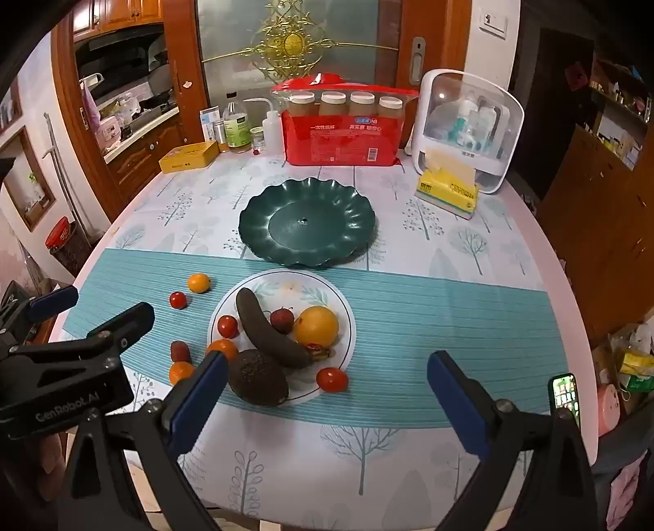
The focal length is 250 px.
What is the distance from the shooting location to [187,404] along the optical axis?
0.067m

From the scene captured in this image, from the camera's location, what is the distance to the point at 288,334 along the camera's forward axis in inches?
12.64

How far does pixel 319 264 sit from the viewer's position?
362mm

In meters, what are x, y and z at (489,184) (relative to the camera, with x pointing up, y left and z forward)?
(0.253, -0.422, 0.521)

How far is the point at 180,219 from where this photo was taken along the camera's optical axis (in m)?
0.468

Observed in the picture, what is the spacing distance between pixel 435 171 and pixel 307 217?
29.3 centimetres

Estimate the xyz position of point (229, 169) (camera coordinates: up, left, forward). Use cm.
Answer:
(30.5, 26.8, 59.5)

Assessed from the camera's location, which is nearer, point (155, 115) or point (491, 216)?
point (491, 216)

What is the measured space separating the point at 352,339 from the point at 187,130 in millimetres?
905

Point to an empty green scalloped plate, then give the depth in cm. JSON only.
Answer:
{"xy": [307, 223], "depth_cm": 44.1}

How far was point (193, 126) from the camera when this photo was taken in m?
0.660

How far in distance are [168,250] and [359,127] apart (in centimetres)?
48.9

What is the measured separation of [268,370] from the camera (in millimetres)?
241

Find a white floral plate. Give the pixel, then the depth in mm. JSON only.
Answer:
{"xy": [331, 294], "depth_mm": 359}

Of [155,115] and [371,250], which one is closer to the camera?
[371,250]

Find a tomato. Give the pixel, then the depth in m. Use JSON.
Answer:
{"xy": [228, 327], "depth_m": 0.303}

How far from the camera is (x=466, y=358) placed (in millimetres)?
296

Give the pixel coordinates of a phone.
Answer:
[566, 398]

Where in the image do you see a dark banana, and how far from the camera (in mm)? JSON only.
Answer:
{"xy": [270, 331], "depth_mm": 291}

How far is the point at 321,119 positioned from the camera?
0.468 m

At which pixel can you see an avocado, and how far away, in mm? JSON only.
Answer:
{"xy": [256, 378], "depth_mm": 232}

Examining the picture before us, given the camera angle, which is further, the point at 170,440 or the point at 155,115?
the point at 155,115

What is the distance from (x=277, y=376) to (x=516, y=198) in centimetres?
76.8
